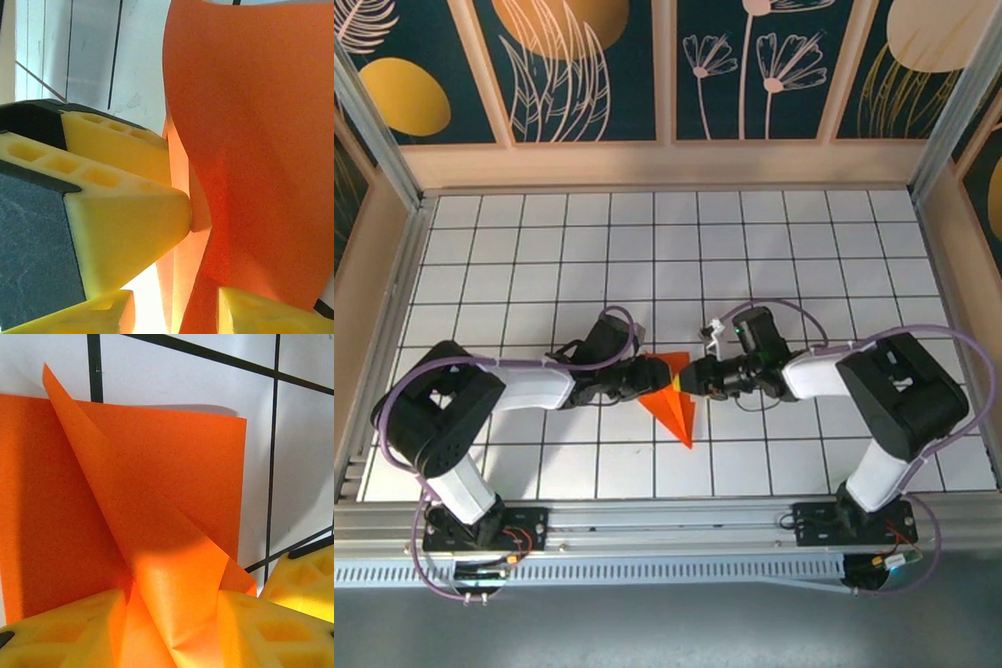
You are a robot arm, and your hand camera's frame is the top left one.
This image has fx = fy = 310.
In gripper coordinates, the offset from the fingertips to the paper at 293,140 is 3.5 centimeters right, 4.5 centimeters up and 2.0 centimeters forward.
